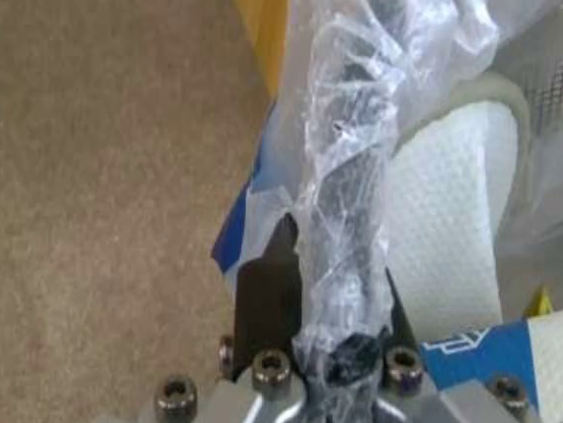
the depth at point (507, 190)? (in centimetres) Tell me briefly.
About 24.8 centimetres from the camera.

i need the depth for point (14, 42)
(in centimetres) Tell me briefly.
Depth: 58.5 centimetres.

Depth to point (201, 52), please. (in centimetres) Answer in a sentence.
Its depth is about 65.1 centimetres.

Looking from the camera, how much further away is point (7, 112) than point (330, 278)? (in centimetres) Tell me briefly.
42.5 centimetres, approximately.

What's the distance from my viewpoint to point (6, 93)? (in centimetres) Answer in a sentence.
It's roughly 54.8 centimetres from the lens.

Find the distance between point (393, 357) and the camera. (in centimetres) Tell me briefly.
Maybe 10.6 centimetres.

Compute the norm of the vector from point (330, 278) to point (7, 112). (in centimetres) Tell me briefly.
Approximately 54.3 centimetres.

